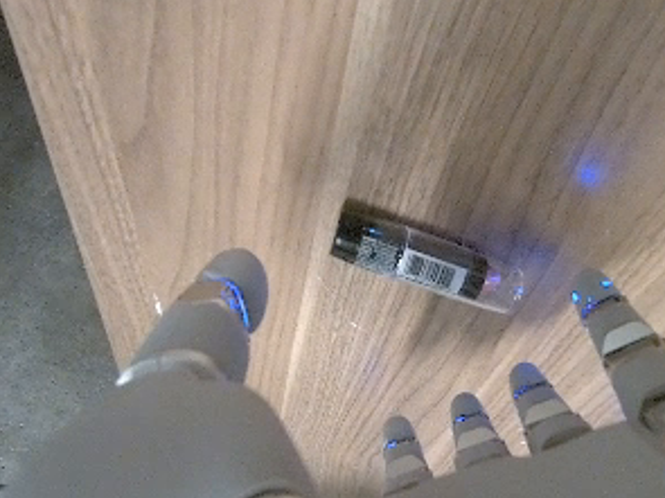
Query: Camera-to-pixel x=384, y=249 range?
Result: around 0.186m
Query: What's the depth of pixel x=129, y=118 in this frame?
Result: around 0.197m
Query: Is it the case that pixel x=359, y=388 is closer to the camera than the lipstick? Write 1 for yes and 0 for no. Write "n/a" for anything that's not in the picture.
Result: 0
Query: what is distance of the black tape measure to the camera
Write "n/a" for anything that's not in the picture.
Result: n/a
